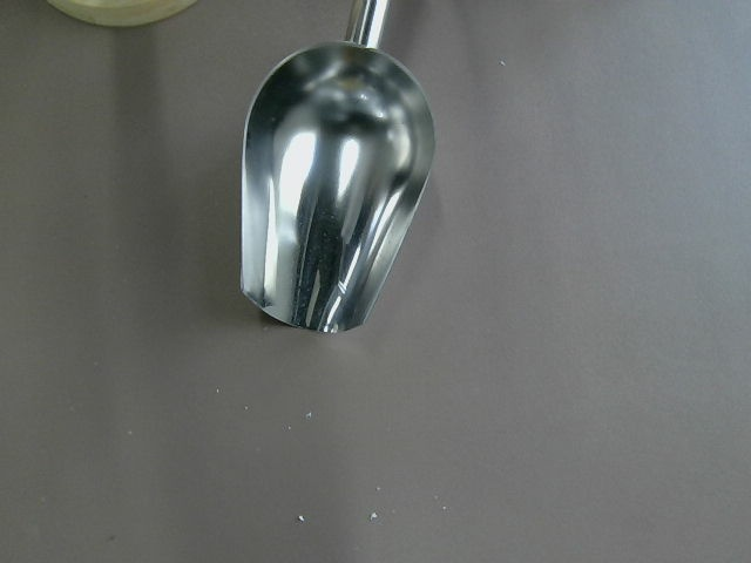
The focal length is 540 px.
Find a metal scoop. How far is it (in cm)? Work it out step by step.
Pixel: (335, 199)
Endpoints: (332, 332), (342, 42)
Apparent size = √((342 - 332)² + (332 - 42)²) = 290 px
Real size ≈ 14.6 cm
Depth = focal length × real size / apparent size = 540 × 14.6 / 290 = 27.2 cm
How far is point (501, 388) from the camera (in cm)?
29.6
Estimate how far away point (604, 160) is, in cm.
30.4
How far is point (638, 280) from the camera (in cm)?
29.7
